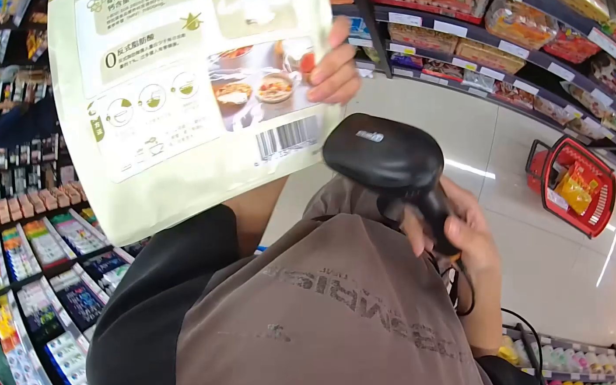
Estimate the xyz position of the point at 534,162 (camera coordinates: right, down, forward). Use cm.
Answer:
(104.1, -17.3, 91.4)

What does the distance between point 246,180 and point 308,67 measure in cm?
11.9

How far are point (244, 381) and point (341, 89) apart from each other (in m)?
0.247

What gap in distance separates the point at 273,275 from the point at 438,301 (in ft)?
0.726

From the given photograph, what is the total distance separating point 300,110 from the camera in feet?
0.790

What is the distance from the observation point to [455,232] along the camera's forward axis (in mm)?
193

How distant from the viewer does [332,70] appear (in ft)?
0.769

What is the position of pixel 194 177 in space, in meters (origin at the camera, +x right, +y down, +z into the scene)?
(-0.091, -0.013, 0.203)

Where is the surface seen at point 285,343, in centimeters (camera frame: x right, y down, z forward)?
(-1.4, 9.2, 14.7)

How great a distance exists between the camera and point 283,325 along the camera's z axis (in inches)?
6.21

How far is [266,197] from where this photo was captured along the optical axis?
336 millimetres

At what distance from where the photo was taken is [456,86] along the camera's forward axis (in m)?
1.064

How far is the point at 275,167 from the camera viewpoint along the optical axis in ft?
0.790

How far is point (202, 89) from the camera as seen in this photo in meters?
0.189

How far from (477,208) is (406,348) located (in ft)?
0.484

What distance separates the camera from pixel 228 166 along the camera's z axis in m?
0.216
